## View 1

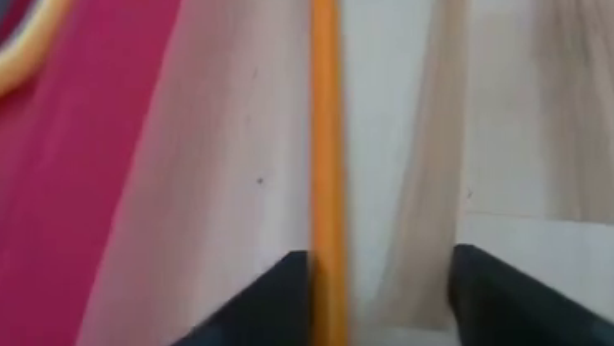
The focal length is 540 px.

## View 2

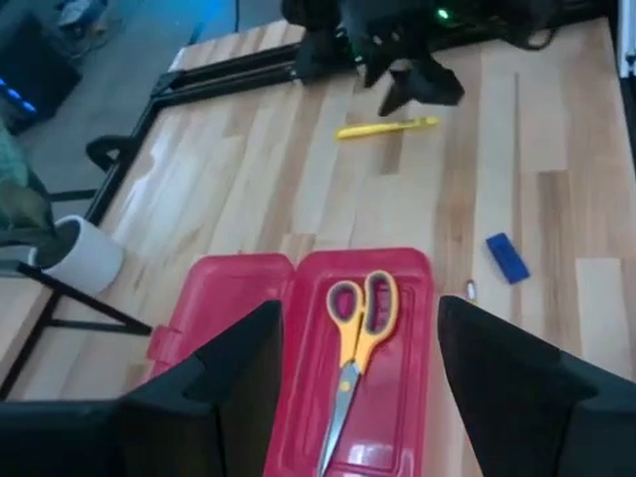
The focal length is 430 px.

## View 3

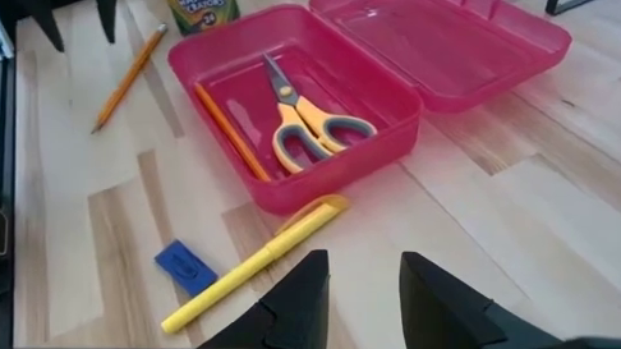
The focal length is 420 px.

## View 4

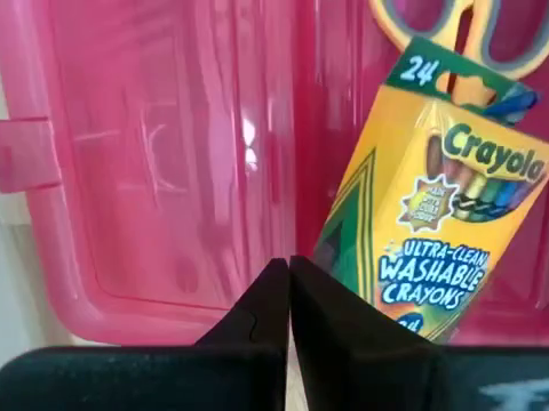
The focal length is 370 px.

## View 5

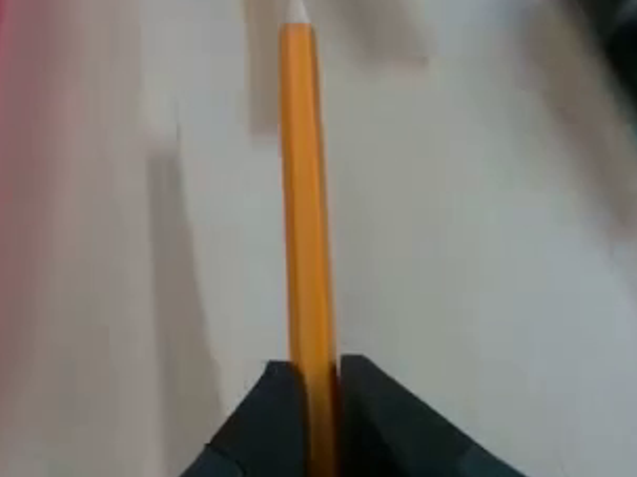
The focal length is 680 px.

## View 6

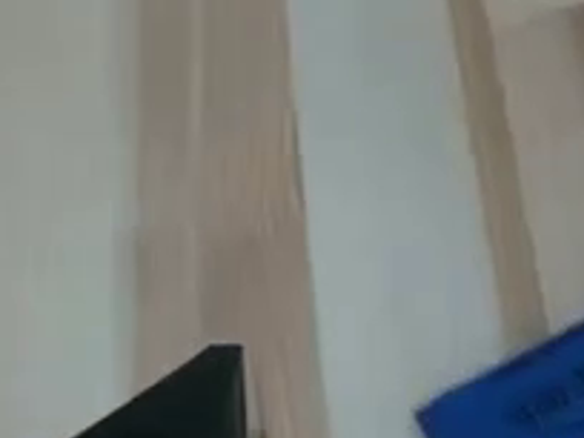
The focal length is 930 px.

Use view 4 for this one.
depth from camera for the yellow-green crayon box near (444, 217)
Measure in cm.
13.2cm
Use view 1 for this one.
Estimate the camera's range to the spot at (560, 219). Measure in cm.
10.0cm
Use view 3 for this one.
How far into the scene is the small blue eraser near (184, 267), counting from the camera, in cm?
26.0cm
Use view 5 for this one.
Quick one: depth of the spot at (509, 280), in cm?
18.0cm
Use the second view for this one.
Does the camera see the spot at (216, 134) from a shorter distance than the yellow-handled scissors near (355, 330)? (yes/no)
no
